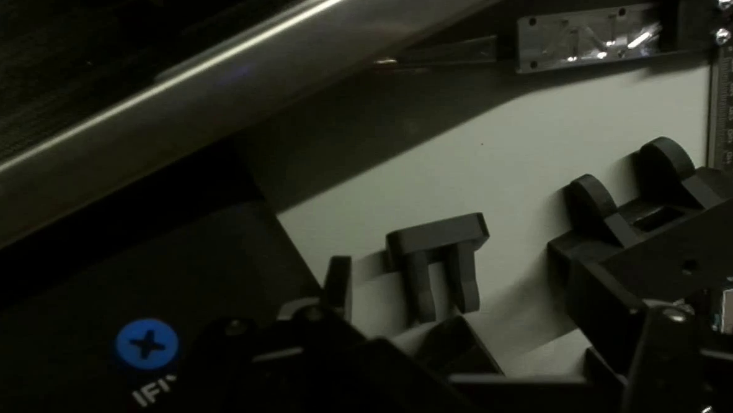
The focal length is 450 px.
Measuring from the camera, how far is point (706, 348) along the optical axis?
4.27 inches

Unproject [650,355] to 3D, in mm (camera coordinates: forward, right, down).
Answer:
(92, 59, 31)

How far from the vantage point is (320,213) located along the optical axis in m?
0.198

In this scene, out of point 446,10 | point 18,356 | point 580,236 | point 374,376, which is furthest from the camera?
point 580,236

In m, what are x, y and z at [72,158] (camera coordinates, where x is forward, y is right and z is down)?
(0.109, -0.069, -0.011)

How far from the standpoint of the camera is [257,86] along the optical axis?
11.1cm

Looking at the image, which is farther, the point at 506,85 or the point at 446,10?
the point at 506,85

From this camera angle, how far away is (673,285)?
0.586 feet

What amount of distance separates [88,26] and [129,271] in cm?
93.1

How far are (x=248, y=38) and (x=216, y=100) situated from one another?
16 millimetres

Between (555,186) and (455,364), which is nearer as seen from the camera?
(455,364)

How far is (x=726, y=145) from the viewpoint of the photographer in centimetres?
20.1

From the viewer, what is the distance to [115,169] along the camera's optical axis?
112mm

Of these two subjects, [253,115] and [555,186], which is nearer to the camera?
[253,115]

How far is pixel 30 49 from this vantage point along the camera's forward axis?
89.8cm

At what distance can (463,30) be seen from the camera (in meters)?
0.177

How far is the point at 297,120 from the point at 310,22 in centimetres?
8.1

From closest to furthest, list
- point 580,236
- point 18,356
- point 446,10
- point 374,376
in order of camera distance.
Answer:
point 374,376 < point 446,10 < point 18,356 < point 580,236

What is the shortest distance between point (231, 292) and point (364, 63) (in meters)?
0.105

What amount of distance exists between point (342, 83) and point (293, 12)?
0.076 m

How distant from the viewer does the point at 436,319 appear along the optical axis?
214mm

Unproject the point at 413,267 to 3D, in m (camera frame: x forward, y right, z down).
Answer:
(0.189, 0.020, 0.025)

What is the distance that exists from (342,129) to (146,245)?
86 mm
